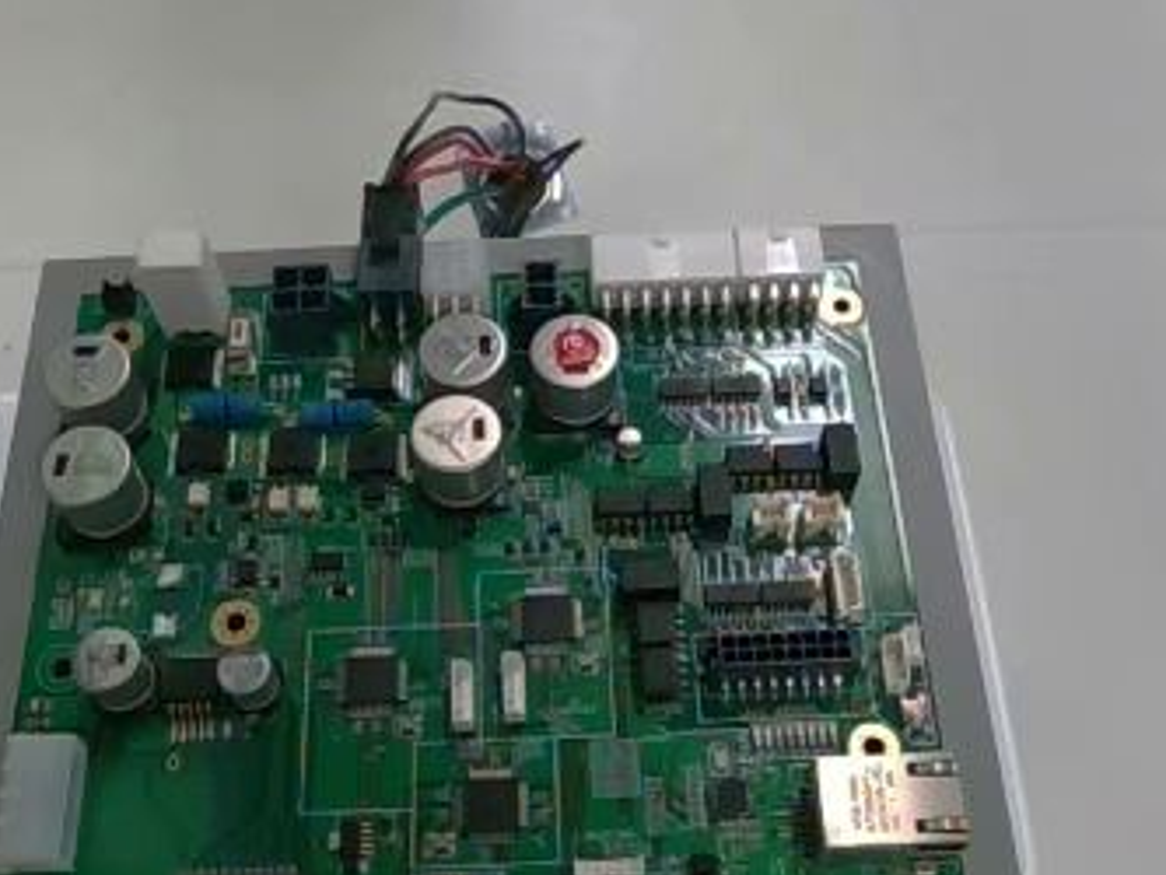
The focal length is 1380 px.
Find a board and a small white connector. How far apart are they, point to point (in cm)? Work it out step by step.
Board: at (684, 694), depth ≈ 25.5 cm
Small white connector: at (40, 792), depth ≈ 24.3 cm
Difference across the image ≈ 11.6 cm
Depth difference = 25.5 - 24.3 = 1.2 cm
Total distance = √(difference across the image² + depth difference²) = √(11.6² + 1.2²) = 11.7 cm
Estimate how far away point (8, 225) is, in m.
0.508
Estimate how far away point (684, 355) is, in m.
0.291
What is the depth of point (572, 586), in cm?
26.6
